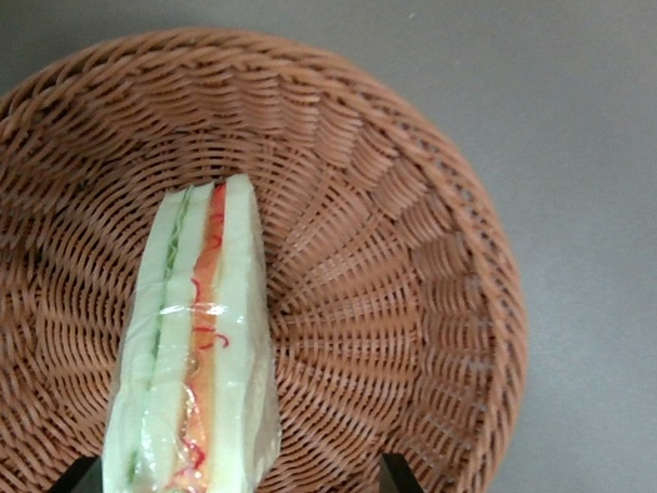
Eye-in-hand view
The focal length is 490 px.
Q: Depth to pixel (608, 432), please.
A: Approximately 282 mm
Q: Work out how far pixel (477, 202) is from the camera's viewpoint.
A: Approximately 209 mm
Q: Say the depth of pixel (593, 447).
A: Approximately 283 mm
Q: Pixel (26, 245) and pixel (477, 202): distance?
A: Approximately 225 mm
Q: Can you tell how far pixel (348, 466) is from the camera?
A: Approximately 269 mm
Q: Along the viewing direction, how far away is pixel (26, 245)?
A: Approximately 247 mm
